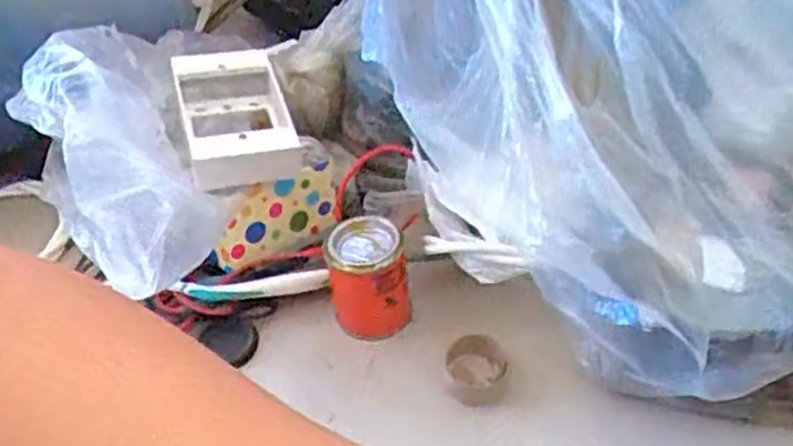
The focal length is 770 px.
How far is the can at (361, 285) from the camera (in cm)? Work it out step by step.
Endpoints: (359, 215), (375, 339)
Real span ≈ 8.5 cm
Span in pixels = √((375 - 359)² + (339 - 215)²) = 125 px
Depth = focal length × real span / span in pixels = 770 × 8.5 / 125 = 52.4 cm
